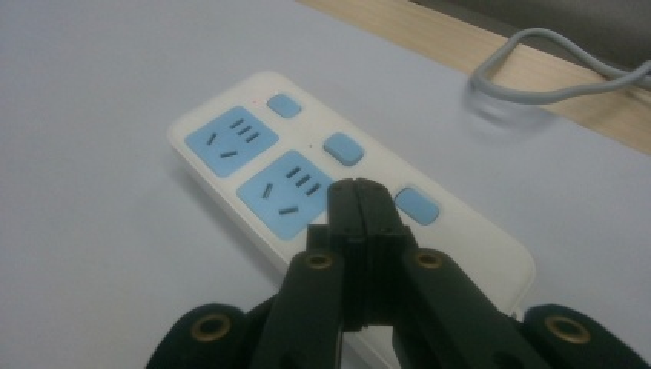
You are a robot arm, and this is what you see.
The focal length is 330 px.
Prompt: What's the range from the camera to pixel x=146, y=89?
Response: 22.2 cm.

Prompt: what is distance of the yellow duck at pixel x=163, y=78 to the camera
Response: Not visible.

Prompt: Point to a power strip, then give the depth in cm.
Response: x=231, y=139, 15.9 cm

Prompt: Depth to pixel x=46, y=279, please.
Response: 15.1 cm.

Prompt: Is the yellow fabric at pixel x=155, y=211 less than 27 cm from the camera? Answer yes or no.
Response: Not in view.

